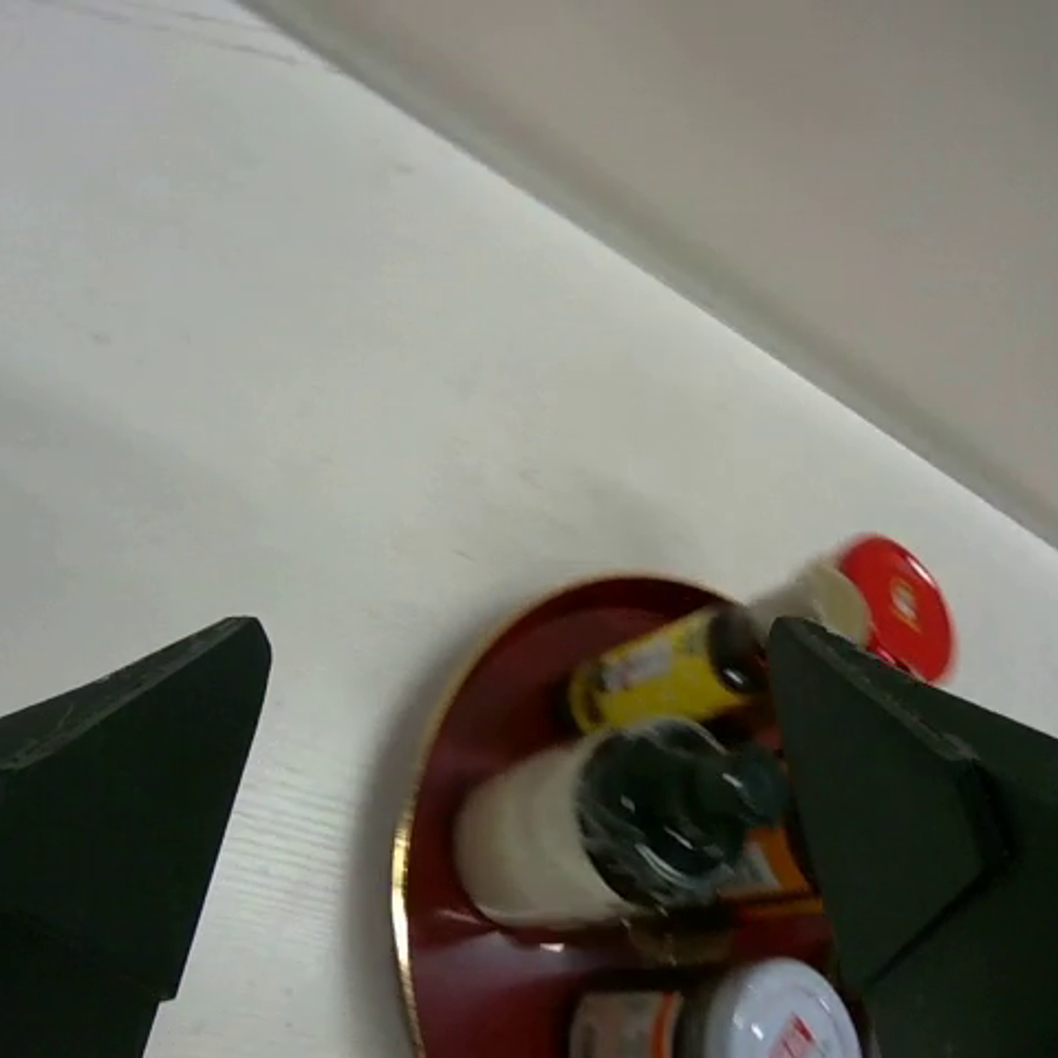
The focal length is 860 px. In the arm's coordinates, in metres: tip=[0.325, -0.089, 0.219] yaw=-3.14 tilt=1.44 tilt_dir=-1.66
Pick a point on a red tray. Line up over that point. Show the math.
Red tray: pixel (486, 990)
Going straight down, the gripper lands at: (199, 839)
Error right in the picture: about 0.115 m
Error up in the picture: about -0.044 m
Picture right, in the arm's axes = (cos(yaw), sin(yaw)) = (cos(-3.14), sin(-3.14)) = (-1.000, -0.002)
Picture up, in the arm's axes = (-sin(yaw), cos(yaw)) = (0.002, -1.000)
Move = error right * picture right + error up * picture up = 0.115 * (-1.000, -0.002) + (-0.044) * (0.002, -1.000) = (-0.115, 0.044) m
Target = tip + move = (0.325, -0.089) + (-0.115, 0.044) = (0.210, -0.045) m
Length of the move = sqrt((-0.115)^2 + 0.044^2) = 0.123 m
Lined up to begin with (within 0.02 m)? 0.123 >= 0.02, so no
